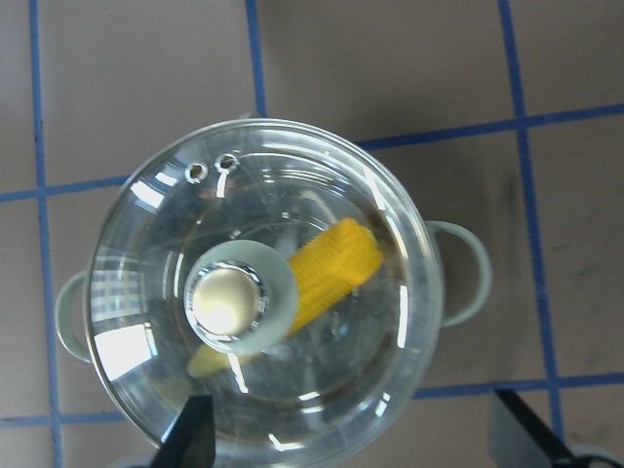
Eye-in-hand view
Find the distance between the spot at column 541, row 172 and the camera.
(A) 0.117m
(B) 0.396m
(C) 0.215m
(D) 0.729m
(B)
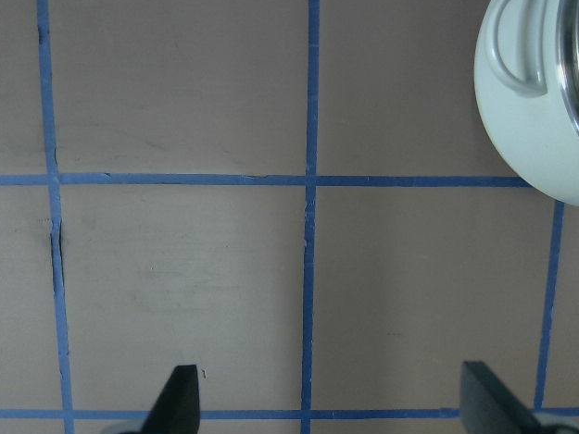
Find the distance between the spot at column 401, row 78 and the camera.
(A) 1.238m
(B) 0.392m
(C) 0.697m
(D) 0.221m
(B)
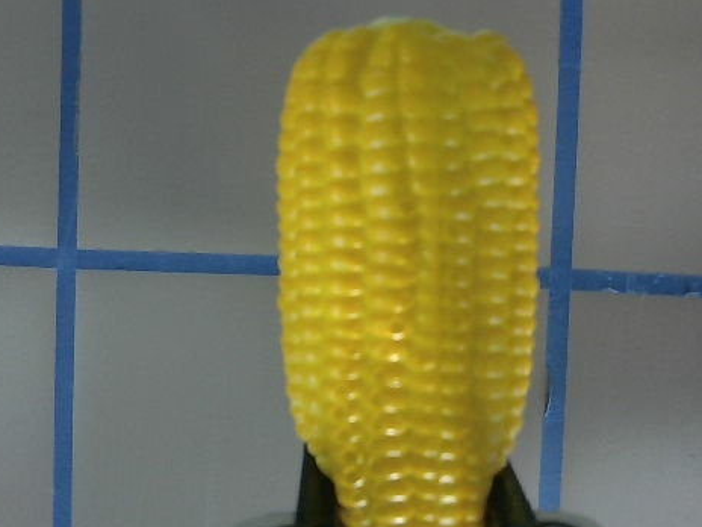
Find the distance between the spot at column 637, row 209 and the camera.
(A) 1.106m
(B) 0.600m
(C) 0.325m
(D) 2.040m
(C)
